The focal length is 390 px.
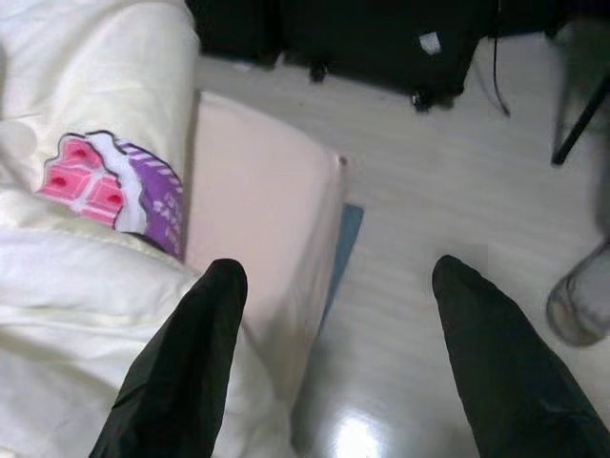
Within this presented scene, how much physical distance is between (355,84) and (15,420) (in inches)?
39.61

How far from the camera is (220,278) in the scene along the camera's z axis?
9.5cm

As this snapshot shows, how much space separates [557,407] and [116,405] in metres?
0.071

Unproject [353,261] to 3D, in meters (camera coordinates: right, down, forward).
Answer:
(0.097, 0.067, 0.807)

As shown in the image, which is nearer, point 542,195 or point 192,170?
point 192,170

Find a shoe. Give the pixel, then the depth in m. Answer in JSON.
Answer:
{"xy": [582, 305], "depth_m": 0.688}

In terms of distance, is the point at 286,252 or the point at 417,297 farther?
the point at 417,297

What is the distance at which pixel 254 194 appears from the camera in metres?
0.373

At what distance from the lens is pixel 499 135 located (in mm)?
913

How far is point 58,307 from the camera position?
0.206m

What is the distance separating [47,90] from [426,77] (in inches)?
31.04

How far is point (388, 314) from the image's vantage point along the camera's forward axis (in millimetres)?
752

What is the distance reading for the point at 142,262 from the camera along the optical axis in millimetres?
226

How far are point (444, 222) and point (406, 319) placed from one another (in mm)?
229

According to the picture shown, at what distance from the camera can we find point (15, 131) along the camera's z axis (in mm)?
281

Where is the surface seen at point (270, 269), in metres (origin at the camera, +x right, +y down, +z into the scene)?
(-0.031, 0.034, 0.335)

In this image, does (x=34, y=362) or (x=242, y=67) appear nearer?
(x=34, y=362)

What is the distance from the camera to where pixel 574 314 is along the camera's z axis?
2.276 feet
